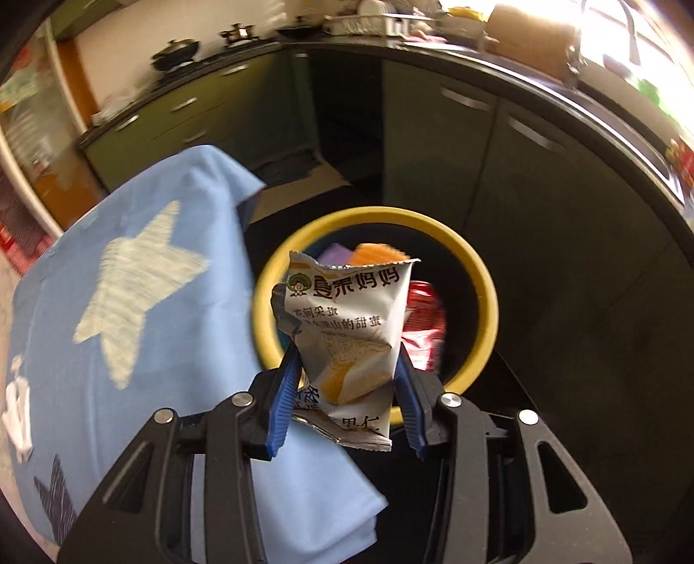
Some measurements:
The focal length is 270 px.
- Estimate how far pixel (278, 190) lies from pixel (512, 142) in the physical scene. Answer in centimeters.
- Best guess: 125.6 centimeters.
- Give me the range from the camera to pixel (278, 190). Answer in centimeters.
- Around 140.3 centimeters.
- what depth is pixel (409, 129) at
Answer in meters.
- Approximately 0.645 meters.
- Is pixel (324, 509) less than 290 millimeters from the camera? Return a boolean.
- true
